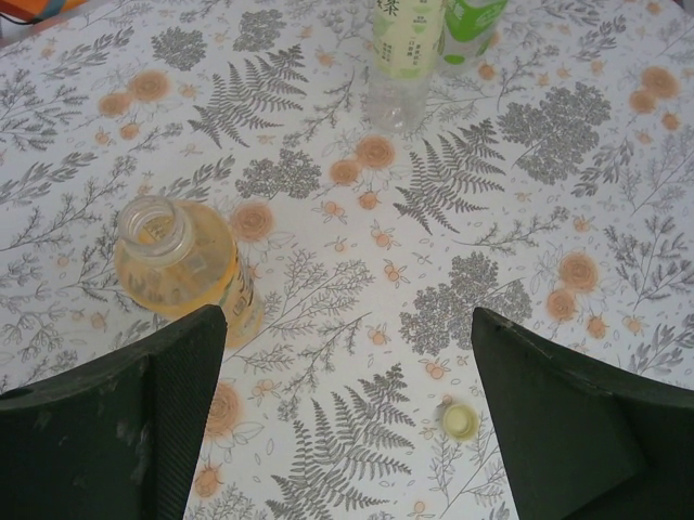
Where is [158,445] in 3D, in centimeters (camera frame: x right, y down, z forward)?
(-4.5, 4.5, 10.3)

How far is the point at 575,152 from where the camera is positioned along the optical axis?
0.465 meters

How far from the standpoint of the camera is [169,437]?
10.9cm

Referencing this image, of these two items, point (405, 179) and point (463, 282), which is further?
point (405, 179)

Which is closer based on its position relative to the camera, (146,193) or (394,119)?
(146,193)

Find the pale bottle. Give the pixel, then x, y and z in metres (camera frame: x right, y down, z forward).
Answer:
(403, 55), at (0.051, -0.172, 0.354)

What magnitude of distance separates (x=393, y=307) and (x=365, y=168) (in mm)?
147

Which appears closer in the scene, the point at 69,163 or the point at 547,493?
the point at 547,493

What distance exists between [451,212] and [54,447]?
402mm

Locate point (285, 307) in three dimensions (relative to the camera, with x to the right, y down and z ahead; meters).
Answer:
(-0.052, 0.042, 0.388)

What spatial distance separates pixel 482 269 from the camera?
0.414 meters

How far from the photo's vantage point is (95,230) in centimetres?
39.8

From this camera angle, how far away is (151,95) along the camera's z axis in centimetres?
44.8

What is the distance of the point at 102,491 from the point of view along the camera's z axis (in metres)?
0.081

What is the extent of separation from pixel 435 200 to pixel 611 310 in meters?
0.201

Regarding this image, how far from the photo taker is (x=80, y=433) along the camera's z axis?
0.074 metres

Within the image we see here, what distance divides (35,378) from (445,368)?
352 millimetres

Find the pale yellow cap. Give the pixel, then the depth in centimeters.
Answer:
[461,420], 36.8 centimeters

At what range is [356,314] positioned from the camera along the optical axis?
1.283 ft
